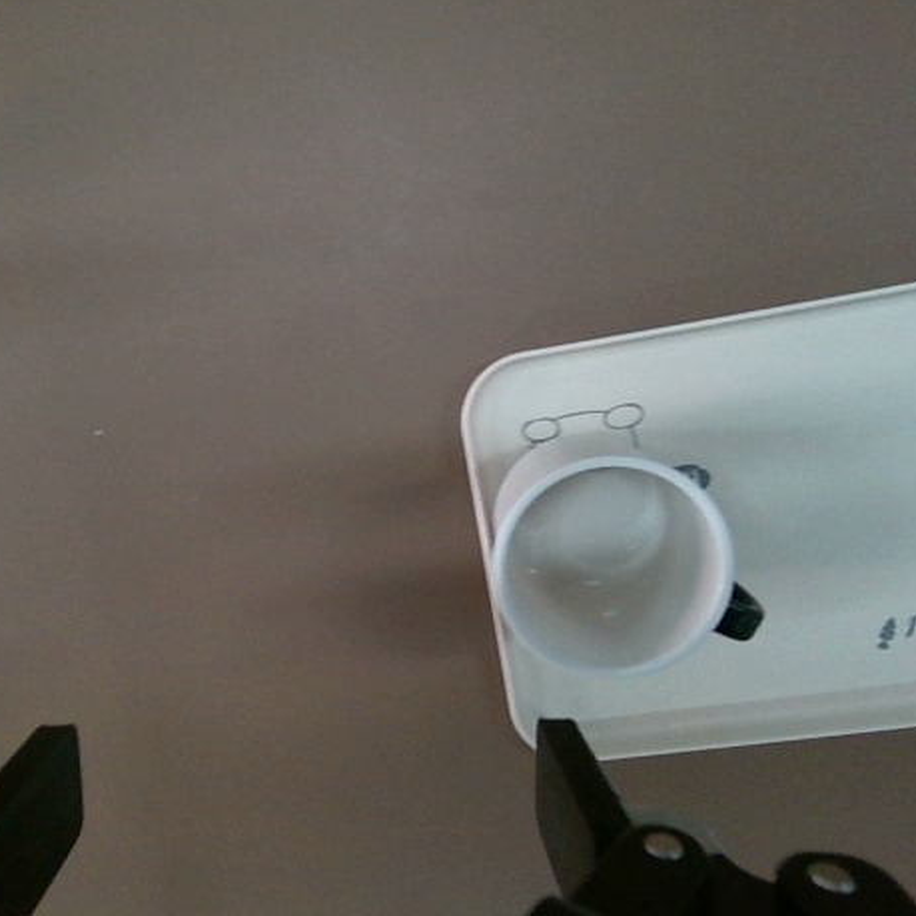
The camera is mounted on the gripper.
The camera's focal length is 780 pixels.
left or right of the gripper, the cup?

Right

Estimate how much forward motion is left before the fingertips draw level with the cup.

Around 0.230 metres

